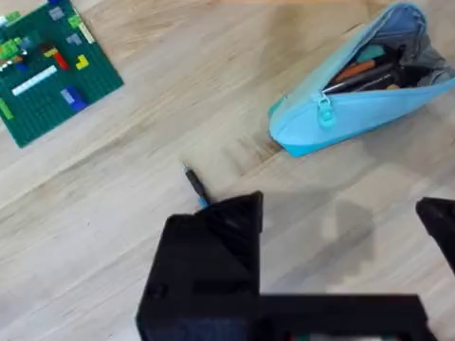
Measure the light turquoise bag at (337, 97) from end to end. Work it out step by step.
Actual span ≈ 23.1 cm
Opposite edges: (273, 137), (430, 41)
Span in pixels = sqrt((430 - 273)^2 + (137 - 41)^2) = 184 px
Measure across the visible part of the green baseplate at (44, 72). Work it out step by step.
Actual span ≈ 14.4 cm
Opposite edges: (13, 21), (72, 116)
Span in pixels = sqrt((72 - 13)^2 + (116 - 21)^2) = 112 px
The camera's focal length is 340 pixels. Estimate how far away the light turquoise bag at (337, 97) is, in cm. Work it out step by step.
Depth = focal length * actual span / span in pixels = 340 * 23.1 / 184 = 42.7 cm
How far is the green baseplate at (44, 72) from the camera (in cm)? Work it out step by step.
Depth = focal length * actual span / span in pixels = 340 * 14.4 / 112 = 43.7 cm
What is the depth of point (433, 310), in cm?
43.9
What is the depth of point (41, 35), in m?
0.459
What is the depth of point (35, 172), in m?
0.457
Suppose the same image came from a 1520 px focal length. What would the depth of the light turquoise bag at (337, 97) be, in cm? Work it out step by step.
Depth = focal length * actual span / span in pixels = 1520 * 23.1 / 184 = 190.8 cm
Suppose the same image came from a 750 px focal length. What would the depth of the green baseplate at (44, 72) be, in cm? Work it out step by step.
Depth = focal length * actual span / span in pixels = 750 * 14.4 / 112 = 96.4 cm
